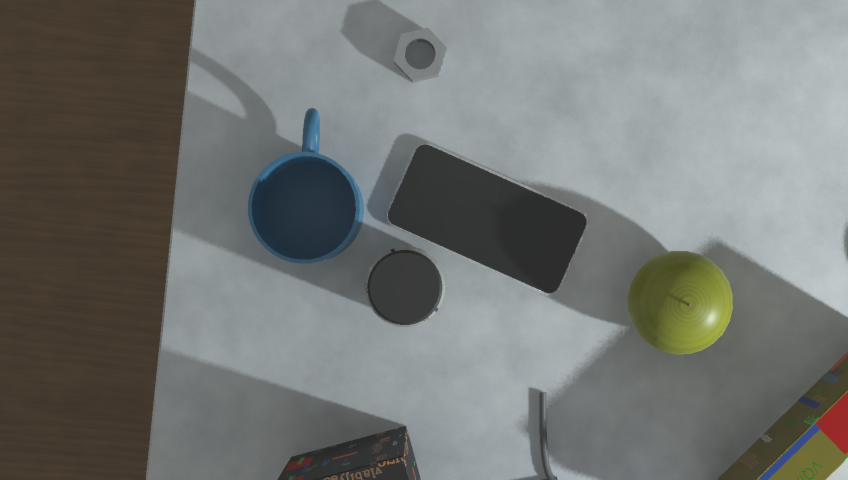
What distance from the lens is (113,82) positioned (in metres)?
2.10

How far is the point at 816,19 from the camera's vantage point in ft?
4.03

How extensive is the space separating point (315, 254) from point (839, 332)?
17.10 inches

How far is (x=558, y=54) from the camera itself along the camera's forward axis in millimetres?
1229

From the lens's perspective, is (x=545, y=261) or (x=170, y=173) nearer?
(x=545, y=261)

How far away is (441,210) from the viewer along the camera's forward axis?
122.1cm

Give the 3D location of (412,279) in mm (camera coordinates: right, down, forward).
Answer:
(-8, 29, 1099)

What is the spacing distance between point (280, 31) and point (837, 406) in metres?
0.53

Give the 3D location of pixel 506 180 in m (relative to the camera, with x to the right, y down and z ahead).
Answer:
(0.067, -0.048, 1.221)

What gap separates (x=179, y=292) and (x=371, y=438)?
7.80 inches

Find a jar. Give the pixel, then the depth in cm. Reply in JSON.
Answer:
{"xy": [405, 286], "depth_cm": 109.9}

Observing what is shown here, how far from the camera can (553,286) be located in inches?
48.07

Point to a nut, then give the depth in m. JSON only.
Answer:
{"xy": [425, 38], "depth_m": 1.209}

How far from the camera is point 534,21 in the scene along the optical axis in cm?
122.9

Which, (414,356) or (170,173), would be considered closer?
(414,356)

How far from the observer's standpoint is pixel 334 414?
1229mm

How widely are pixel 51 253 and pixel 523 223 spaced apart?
1.07 metres

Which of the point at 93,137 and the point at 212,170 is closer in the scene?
the point at 212,170

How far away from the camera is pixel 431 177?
1.22m
